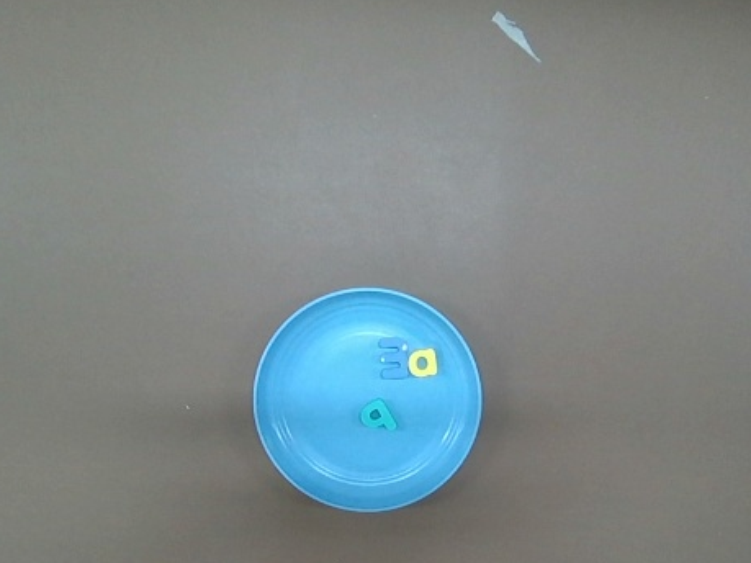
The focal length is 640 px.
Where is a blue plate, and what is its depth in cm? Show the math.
Pixel: (311, 436)
Edge pixels: (252, 400), (481, 400)
Size in the image = 481 - 252 = 229 px
True size ≈ 19.9 cm
Depth = focal length · true size / size in the image = 640 · 19.9 / 229 = 55.6 cm
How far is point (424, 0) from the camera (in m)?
0.530
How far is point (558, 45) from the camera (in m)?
0.538
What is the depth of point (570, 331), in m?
0.572
